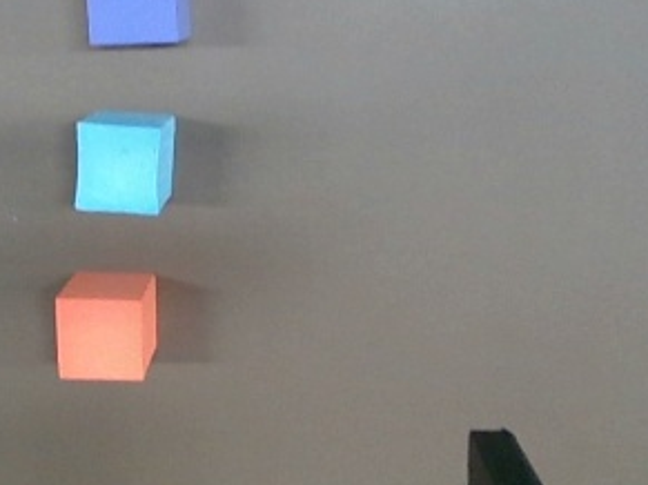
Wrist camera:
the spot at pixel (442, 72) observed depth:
24.6 inches.
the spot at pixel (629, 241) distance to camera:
26.0 inches.
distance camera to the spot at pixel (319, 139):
25.2 inches.
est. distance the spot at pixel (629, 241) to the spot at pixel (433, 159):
6.3 inches.
